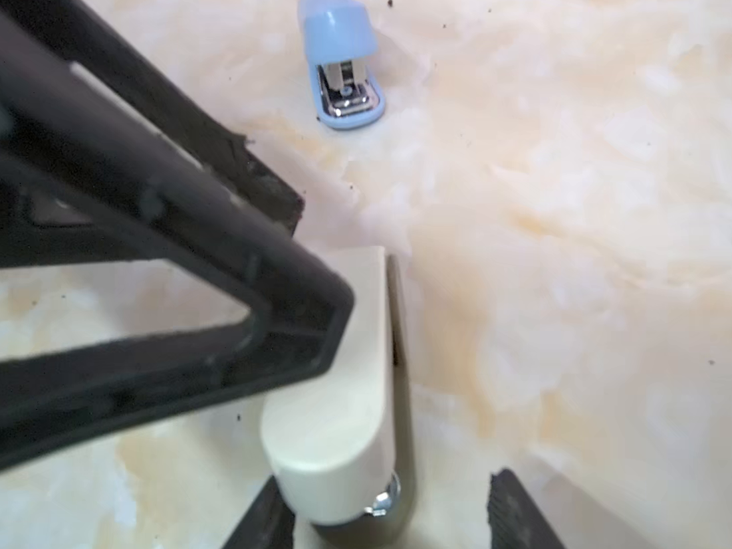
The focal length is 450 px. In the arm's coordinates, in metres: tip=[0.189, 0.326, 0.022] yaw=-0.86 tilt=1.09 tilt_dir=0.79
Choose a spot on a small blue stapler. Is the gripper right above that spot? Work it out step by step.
Small blue stapler: at (340, 42)
Going straight down, the gripper lands at: (382, 496)
Error right in the image ≈ -0.013 m
Error up in the image ≈ 0.130 m
Image right, in the arm's axes = (cos(yaw), sin(yaw)) = (cos(-0.86), sin(-0.86)) = (0.652, -0.758)
Image up, in the arm's axes = (-sin(yaw), cos(yaw)) = (0.758, 0.652)
Move = error right * image right + error up * image up = -0.013 * (0.652, -0.758) + 0.130 * (0.758, 0.652) = (0.090, 0.095) m
New position = tip + move = (0.189, 0.326) + (0.090, 0.095) = (0.279, 0.421) m
Length of the move = sqrt(0.090^2 + 0.095^2) = 0.131 m
Lined up (within 0.02 m)? 0.131 >= 0.02, so no
